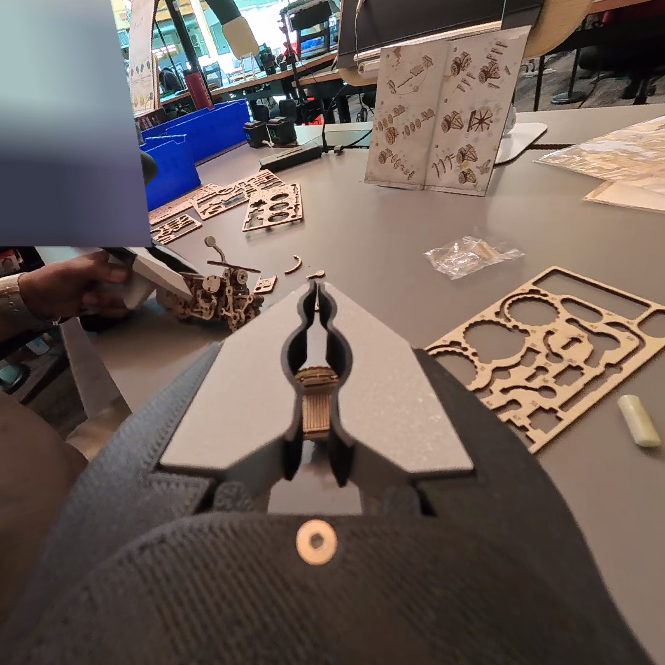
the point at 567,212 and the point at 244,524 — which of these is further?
the point at 567,212

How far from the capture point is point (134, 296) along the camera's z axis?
0.325 metres

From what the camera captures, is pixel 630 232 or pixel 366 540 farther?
pixel 630 232

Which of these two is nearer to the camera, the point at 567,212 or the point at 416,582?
the point at 416,582

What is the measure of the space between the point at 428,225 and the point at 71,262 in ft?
1.287

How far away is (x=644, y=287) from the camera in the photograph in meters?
0.248

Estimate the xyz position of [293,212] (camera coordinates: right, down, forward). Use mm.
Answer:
(-60, -181, 481)

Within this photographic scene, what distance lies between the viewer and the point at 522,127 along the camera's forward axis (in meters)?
0.525

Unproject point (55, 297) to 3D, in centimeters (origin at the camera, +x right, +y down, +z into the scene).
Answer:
(-30.7, -4.0, 35.1)

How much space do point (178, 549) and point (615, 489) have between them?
19.9 cm

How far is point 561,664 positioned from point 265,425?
0.055 m

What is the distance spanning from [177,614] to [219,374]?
0.049 meters

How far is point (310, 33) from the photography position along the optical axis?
8.718ft

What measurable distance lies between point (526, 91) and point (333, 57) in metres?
2.003

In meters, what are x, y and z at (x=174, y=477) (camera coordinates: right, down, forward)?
(-0.030, 0.027, 0.063)

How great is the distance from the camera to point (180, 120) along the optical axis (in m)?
1.012

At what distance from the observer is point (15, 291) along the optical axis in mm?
349

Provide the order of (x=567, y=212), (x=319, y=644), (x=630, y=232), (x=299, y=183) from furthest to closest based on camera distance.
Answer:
(x=299, y=183) > (x=567, y=212) > (x=630, y=232) > (x=319, y=644)

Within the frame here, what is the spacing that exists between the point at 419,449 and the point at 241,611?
1.60 inches

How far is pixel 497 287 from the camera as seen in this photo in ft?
0.923

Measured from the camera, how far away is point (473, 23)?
36.5 centimetres

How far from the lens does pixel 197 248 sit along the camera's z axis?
1.575ft

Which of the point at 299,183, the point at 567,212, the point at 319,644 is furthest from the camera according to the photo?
the point at 299,183
